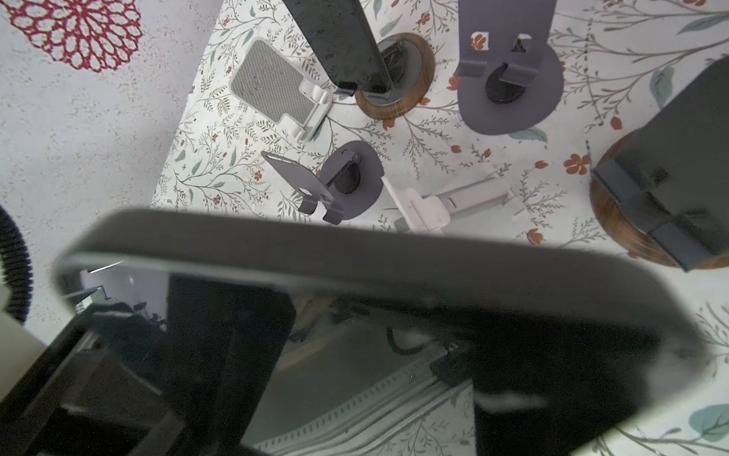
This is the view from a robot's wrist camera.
Guess how far the spot at pixel (534, 216) is from the lens. A rough figure will do. Answer in a sentence. -> The depth is 24 cm.
Estimate how far the spot at pixel (534, 216) lies from the spot at pixel (563, 13) in the physical scene. A rough figure will do. Answer in a sentence. -> That's roughly 17 cm.
i need the depth for the spot at pixel (341, 93)
A rough figure will do. Tell me briefly. -> Maybe 30 cm.
Estimate the camera's range to the spot at pixel (20, 175). A rough figure will do. Tell me briefly. -> Roughly 43 cm from the viewpoint.
How much distance separates the camera from the spot at pixel (563, 13)? A rough figure will do. Tell me briefly. -> About 25 cm.
What depth does the camera see the spot at pixel (535, 239) at? A rough figure will do. Answer in a sentence. -> I'd say 24 cm.
What depth does the camera see the spot at pixel (214, 136) at? A rough figure will do. Tell me briefly. -> About 46 cm from the camera.
I'd like the distance from the camera to the spot at pixel (87, 141). A rough figure will do. Tell me briefly. -> Depth: 48 cm.
